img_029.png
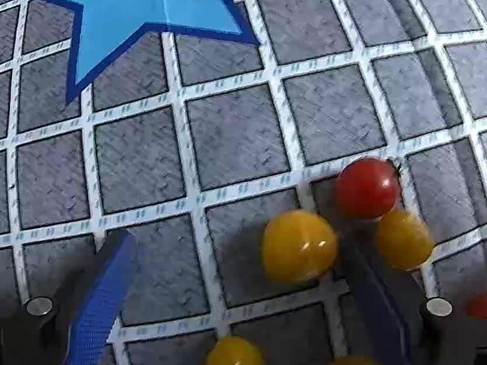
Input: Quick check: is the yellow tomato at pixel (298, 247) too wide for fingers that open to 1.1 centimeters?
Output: Yes
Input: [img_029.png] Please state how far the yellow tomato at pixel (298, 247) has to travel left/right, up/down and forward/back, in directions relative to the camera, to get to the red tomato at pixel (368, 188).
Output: Right by 2.5 centimeters / up by 1.6 centimeters / forward by 0.8 centimeters
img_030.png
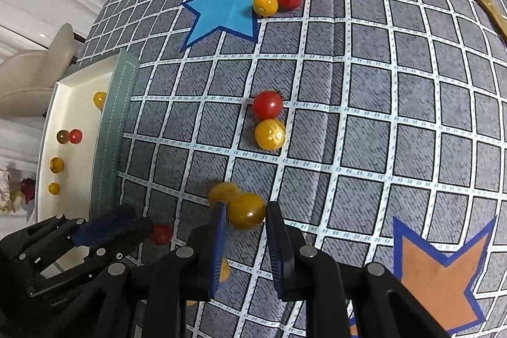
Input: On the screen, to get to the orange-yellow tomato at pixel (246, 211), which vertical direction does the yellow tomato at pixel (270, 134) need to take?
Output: Down
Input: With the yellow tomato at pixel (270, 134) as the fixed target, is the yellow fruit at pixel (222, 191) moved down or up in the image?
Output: Up
